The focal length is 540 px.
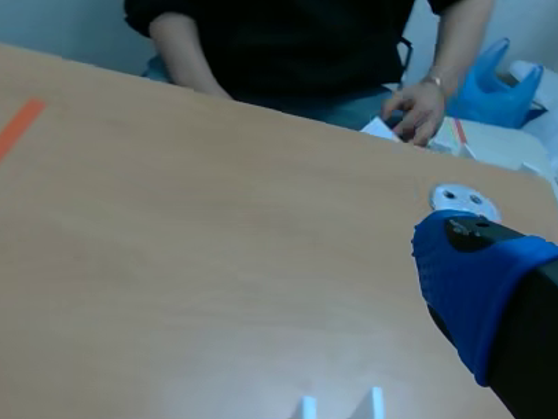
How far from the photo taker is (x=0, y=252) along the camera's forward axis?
42.6cm

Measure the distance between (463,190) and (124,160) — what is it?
38.0 cm

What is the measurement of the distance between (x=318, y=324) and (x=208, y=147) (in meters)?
0.235

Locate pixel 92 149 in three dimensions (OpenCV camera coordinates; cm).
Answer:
(-19.0, -6.2, 53.7)

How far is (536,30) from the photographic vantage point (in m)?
1.690

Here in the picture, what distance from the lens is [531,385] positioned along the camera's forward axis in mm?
87

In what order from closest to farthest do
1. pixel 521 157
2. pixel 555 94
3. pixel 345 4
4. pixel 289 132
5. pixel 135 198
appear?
1. pixel 135 198
2. pixel 289 132
3. pixel 345 4
4. pixel 521 157
5. pixel 555 94

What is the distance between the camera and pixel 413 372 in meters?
0.443

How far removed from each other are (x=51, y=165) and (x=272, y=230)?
0.223 meters

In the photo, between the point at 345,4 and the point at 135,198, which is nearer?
the point at 135,198

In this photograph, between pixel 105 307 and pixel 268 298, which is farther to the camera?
pixel 268 298

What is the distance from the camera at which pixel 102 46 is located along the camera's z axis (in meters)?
1.199

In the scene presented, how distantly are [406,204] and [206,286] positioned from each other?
0.823ft

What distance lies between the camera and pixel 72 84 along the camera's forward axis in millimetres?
605

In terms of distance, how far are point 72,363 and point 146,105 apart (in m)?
0.328

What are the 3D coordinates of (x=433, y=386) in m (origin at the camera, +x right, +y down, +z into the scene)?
(0.124, 0.143, 0.438)

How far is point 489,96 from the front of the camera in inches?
67.91

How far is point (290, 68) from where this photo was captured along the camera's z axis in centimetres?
83.6

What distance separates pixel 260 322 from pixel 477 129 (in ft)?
4.504

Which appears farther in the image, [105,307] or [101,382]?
[105,307]

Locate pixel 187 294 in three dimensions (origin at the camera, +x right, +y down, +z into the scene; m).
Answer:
(-0.076, 0.071, 0.443)

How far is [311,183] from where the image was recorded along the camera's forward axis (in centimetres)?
57.8

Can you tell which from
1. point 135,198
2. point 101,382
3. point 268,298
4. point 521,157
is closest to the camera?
point 101,382
